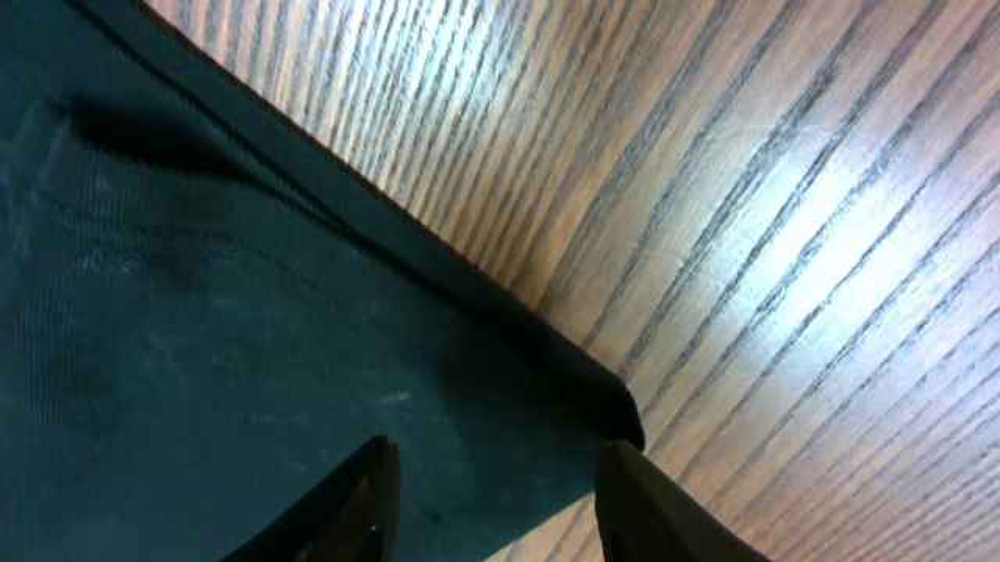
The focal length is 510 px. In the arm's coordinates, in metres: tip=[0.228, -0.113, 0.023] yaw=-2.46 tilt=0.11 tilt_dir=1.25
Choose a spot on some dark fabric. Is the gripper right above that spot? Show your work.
Dark fabric: at (247, 325)
Spot straight below the gripper: (507, 367)
Offset right in the image ≈ -0.064 m
Offset up in the image ≈ 0.007 m
Image right, in the arm's axes = (cos(yaw), sin(yaw)) = (cos(-2.46), sin(-2.46)) = (-0.777, -0.630)
Image up, in the arm's axes = (-sin(yaw), cos(yaw)) = (0.630, -0.777)
Move = offset right * image right + offset up * image up = -0.064 * (-0.777, -0.630) + 0.007 * (0.630, -0.777) = (0.054, 0.035) m
Goal = tip + move = (0.228, -0.113) + (0.054, 0.035) = (0.282, -0.078) m
Length of the move = sqrt(0.054^2 + 0.035^2) = 0.064 m
Lined up (within 0.02 m)? 0.064 >= 0.02, so no
